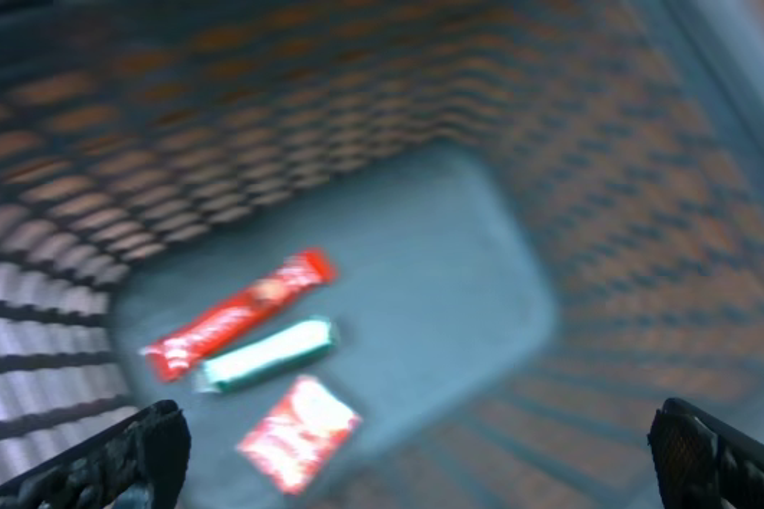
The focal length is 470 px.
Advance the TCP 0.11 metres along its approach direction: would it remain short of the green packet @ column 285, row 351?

Yes.

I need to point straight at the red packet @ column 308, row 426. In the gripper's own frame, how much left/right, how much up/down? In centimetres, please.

Left: 8.9 centimetres / down: 20.3 centimetres.

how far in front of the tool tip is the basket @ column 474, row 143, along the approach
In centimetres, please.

36.8 centimetres.

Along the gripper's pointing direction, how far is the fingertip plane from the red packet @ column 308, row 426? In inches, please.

7.8 inches.

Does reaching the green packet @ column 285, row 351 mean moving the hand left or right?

Left.

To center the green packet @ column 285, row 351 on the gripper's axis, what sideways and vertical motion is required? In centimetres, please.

Left: 10.6 centimetres / down: 15.0 centimetres.

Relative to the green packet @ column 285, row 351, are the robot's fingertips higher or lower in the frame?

Lower.

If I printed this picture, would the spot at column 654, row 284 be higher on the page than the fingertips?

Yes.

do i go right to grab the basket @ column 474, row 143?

Yes.

